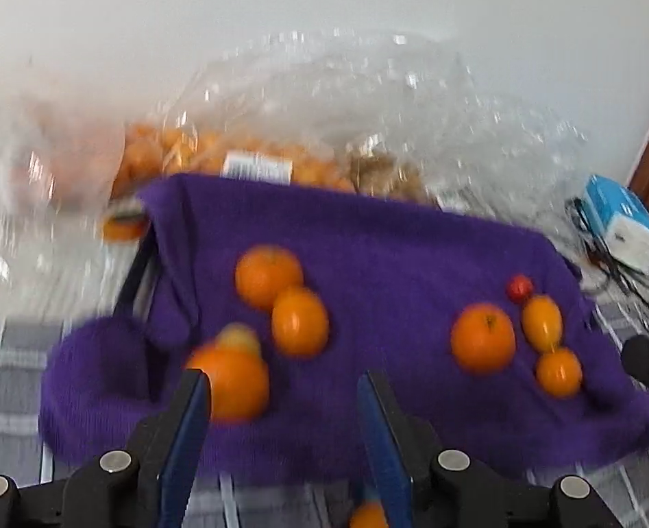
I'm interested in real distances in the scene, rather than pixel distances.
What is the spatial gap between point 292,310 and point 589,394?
22.1 cm

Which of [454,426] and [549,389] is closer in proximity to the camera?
[454,426]

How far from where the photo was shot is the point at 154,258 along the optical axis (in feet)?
0.79

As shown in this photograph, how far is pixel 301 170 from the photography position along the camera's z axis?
13.73 inches

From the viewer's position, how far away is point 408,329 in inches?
10.54

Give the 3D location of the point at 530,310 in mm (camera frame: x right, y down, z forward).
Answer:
(152, 33, 284)

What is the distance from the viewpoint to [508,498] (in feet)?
0.23

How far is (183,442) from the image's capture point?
0.08 meters

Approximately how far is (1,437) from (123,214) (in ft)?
0.65

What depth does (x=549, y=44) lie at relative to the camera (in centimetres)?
41.8

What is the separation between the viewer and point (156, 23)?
1.099ft

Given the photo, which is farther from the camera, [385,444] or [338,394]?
[338,394]

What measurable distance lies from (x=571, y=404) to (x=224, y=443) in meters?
0.23

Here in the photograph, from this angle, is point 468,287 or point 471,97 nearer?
point 468,287

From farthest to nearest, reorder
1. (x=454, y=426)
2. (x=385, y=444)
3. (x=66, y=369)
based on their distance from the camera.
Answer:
(x=454, y=426) > (x=66, y=369) > (x=385, y=444)

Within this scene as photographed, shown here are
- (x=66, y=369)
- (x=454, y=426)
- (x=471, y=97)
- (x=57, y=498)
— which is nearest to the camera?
(x=57, y=498)

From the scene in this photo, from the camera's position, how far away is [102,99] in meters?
0.36

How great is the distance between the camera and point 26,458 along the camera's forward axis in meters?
0.14

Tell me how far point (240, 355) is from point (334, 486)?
0.08 meters

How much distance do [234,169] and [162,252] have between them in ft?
0.38

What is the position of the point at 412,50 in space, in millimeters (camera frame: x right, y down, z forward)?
(83, -191, 338)

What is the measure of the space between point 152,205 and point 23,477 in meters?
0.18

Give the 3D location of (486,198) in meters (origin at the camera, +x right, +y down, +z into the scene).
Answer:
(0.157, -0.063, 0.382)
